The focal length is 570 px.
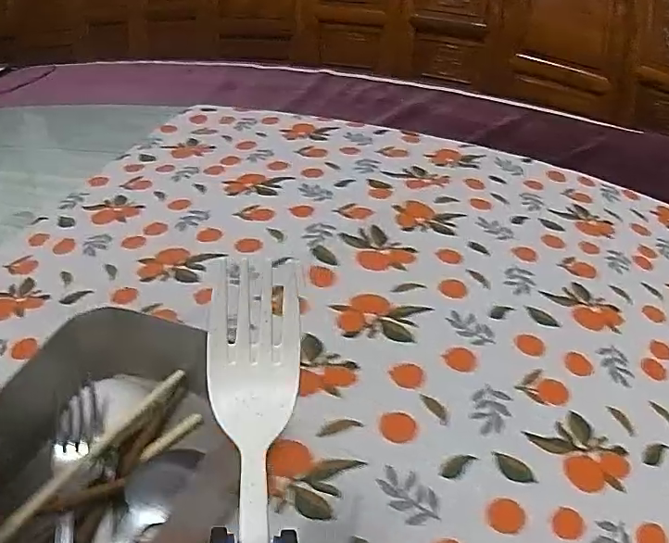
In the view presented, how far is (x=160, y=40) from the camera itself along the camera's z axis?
55.61 inches

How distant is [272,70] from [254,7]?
219 mm

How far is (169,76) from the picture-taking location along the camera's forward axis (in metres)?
1.25

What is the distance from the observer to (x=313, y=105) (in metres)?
1.05

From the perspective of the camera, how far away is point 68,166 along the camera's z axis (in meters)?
0.60

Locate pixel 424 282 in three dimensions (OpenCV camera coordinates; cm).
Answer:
(6.5, 0.6, 41.3)

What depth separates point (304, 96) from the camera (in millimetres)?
1083

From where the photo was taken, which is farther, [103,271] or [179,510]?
[103,271]

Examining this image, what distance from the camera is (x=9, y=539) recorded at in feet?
0.72

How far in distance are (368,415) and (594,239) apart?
0.981 ft

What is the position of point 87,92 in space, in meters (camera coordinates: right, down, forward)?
(-0.552, -0.449, 1.216)

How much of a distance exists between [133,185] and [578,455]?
0.46 m

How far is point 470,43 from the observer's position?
45.44 inches

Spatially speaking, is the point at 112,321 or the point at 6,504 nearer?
the point at 6,504

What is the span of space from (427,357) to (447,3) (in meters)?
1.04

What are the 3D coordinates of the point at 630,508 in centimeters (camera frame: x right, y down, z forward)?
(16.7, 11.6, 26.3)

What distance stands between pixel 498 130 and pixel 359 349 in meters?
0.76

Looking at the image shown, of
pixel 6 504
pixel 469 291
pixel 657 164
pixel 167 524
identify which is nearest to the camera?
pixel 167 524

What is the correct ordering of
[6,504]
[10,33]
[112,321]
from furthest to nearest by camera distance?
[10,33]
[112,321]
[6,504]

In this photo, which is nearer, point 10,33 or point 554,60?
point 554,60

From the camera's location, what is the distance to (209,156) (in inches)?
23.26

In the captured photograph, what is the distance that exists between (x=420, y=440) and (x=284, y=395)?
167 millimetres

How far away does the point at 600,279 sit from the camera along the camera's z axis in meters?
0.43
